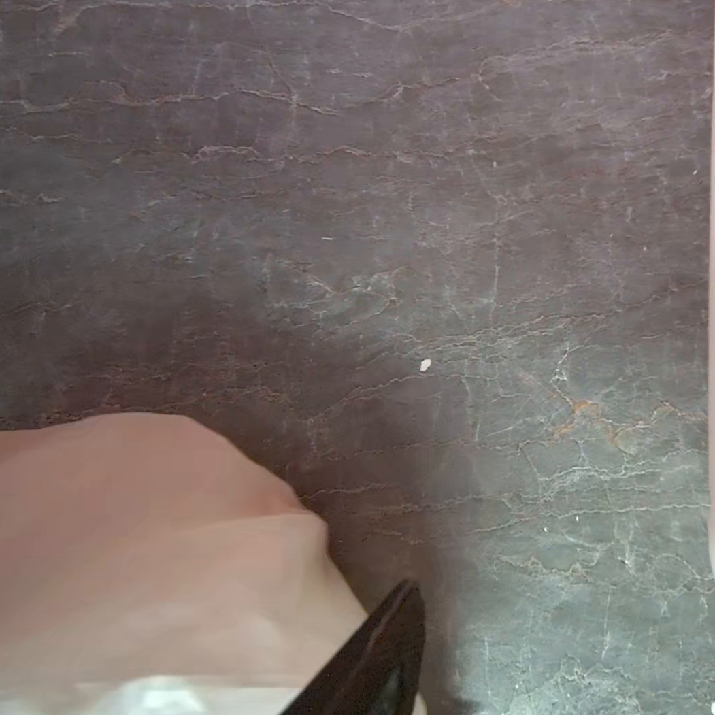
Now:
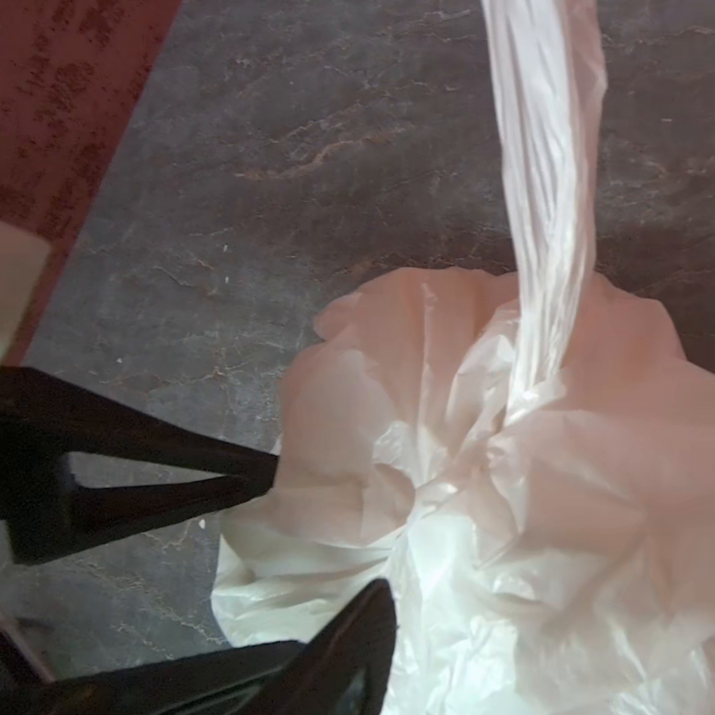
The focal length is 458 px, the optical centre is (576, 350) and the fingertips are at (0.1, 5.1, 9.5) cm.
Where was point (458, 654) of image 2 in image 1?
out of view
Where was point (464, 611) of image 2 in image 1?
out of view
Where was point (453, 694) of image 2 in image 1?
out of view
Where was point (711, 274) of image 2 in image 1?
[387, 388]
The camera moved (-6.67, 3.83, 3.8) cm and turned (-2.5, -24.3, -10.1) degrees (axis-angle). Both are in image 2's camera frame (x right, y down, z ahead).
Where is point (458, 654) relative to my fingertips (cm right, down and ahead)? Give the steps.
Match in image 1: out of view, so can't triangulate
Depth ≈ 12.7 cm
Right of the camera ≈ -3.3 cm
Down from the camera ≈ 7.9 cm
From the fingertips = (right, down, depth) − fingertips = (-3.3, 7.9, 12.7) − (0.1, 5.1, 9.5) = (-3.4, 2.8, 3.2) cm
If I closed now, would that point be between the fingertips? no
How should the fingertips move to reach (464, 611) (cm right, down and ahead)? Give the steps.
Match in image 1: out of view, so can't triangulate
Depth ≈ 12.7 cm
Right of the camera ≈ -3.1 cm
Down from the camera ≈ 6.8 cm
From the fingertips = (right, down, depth) − fingertips = (-3.1, 6.8, 12.7) − (0.1, 5.1, 9.5) = (-3.2, 1.7, 3.2) cm
If I closed now, would that point be between the fingertips? no
